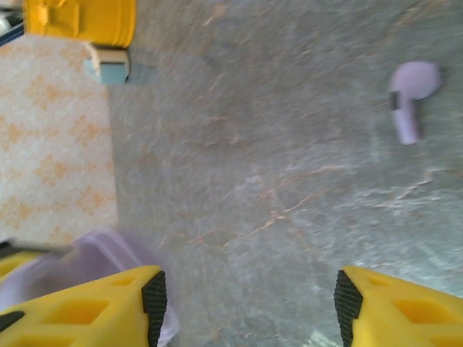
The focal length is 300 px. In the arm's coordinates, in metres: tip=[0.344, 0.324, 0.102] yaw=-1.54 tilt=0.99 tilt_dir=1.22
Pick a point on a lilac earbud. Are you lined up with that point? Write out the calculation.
Lilac earbud: pixel (417, 79)
Going straight down, the gripper lands at: (393, 226)
Error right in the image: about 0.012 m
Error up in the image: about 0.065 m
Image right, in the arm's axes = (cos(yaw), sin(yaw)) = (cos(-1.54), sin(-1.54)) = (0.031, -1.000)
Image up, in the arm's axes = (-sin(yaw), cos(yaw)) = (1.000, 0.031)
Move = error right * image right + error up * image up = 0.012 * (0.031, -1.000) + 0.065 * (1.000, 0.031) = (0.065, -0.010) m
Goal = tip + move = (0.344, 0.324) + (0.065, -0.010) = (0.409, 0.314) m
Length of the move = sqrt(0.065^2 + (-0.010)^2) = 0.066 m
Lined up (within 0.02 m)? 0.066 >= 0.02, so no
